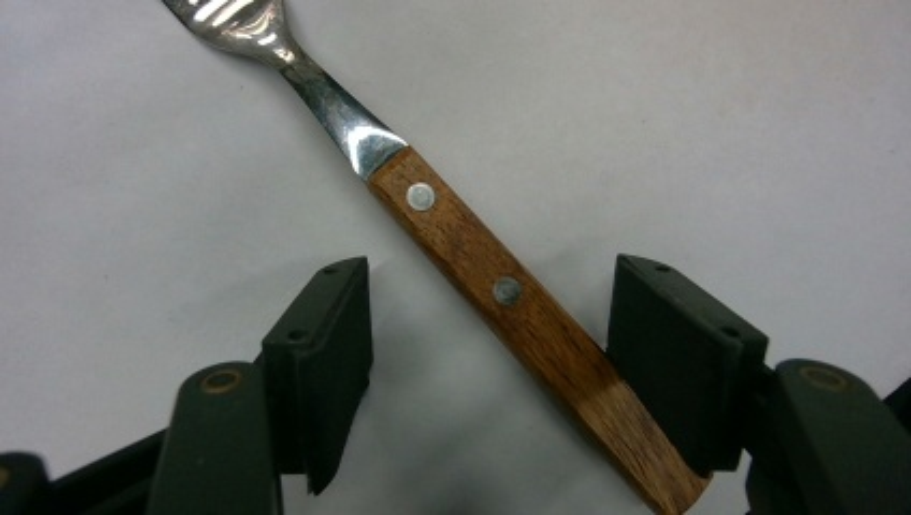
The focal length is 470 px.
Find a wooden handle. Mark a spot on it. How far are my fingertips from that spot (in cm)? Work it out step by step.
Where the fingertips would meet: at (497, 284), depth ≈ 11.2 cm
Wooden handle: at (536, 327), depth ≈ 9.9 cm
Forward = object depth − fingertip depth = 9.9 − 11.2 = -1.3 cm
Right of the fingertips ≈ 0.7 cm
Down from the fingertips ≈ 0.8 cm
Distance = √(forward² + right² + down²) = √((-1.3)² + 0.7² + 0.8²) = 1.7 cm
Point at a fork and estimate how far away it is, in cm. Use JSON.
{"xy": [241, 26], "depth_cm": 10.9}
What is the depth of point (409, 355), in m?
0.106
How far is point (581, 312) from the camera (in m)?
0.109
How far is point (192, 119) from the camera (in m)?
0.109
